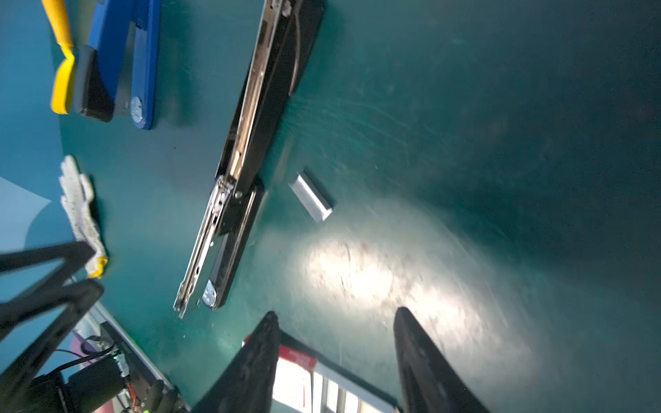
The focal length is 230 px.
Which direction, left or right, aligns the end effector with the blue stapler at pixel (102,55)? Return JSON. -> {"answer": "left"}
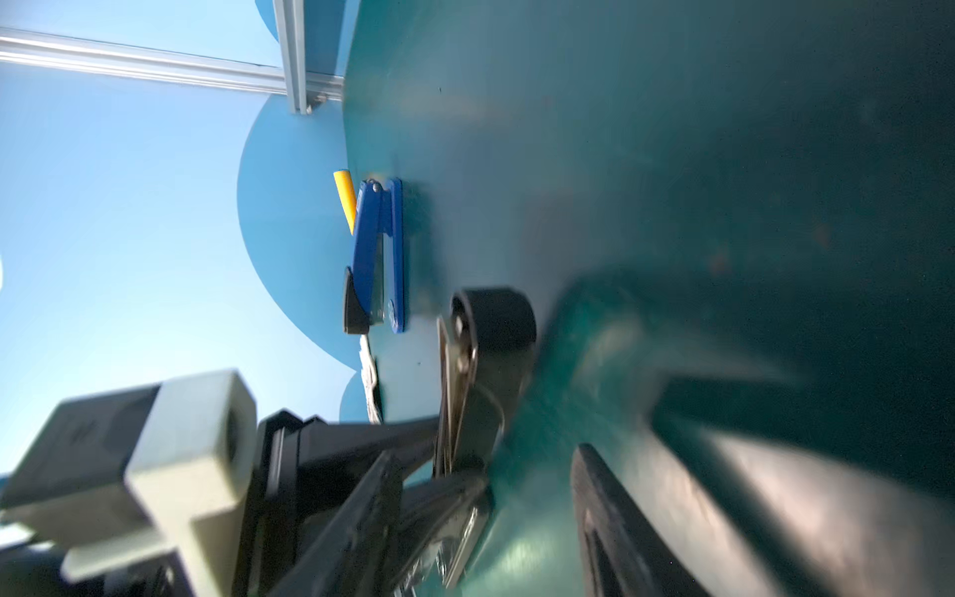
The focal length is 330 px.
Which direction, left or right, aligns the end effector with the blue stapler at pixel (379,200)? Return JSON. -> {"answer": "left"}
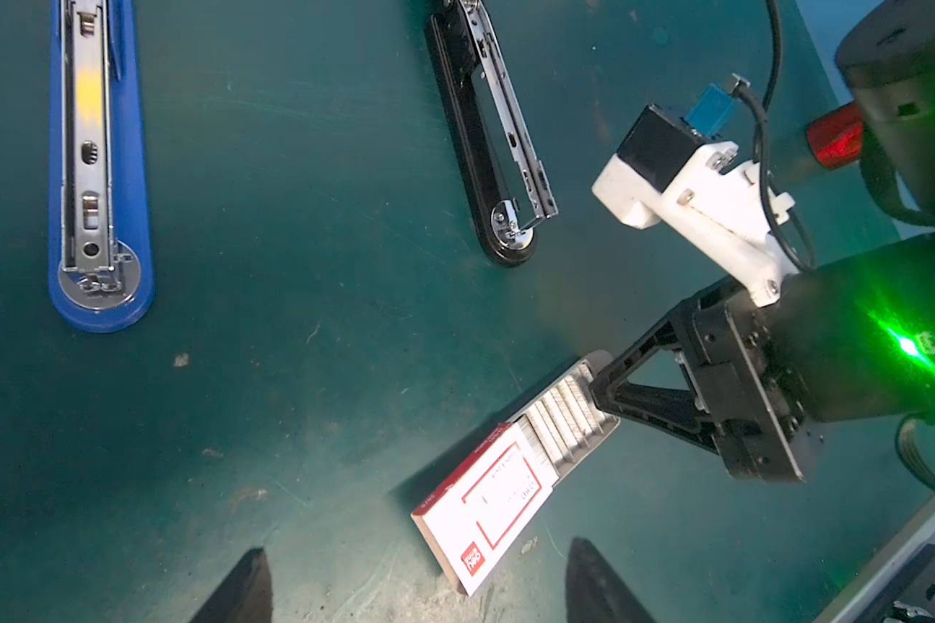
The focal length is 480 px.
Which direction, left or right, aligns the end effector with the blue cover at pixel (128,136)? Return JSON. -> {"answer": "left"}
